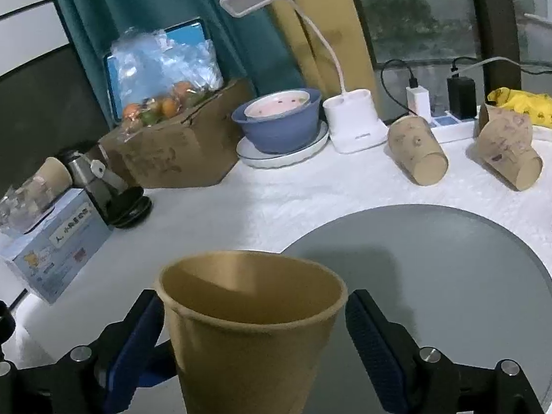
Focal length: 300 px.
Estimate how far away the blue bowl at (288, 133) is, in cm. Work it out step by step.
True size ≈ 13.3 cm
Opposite edges: (244, 133), (318, 114)
Apparent size = √((318 − 244)² + (133 − 114)²) = 76 px
Depth = focal length × true size ÷ apparent size = 300 × 13.3 ÷ 76 = 52.5 cm
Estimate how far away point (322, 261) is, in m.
0.317
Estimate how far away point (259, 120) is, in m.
0.475
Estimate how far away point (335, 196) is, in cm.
40.6
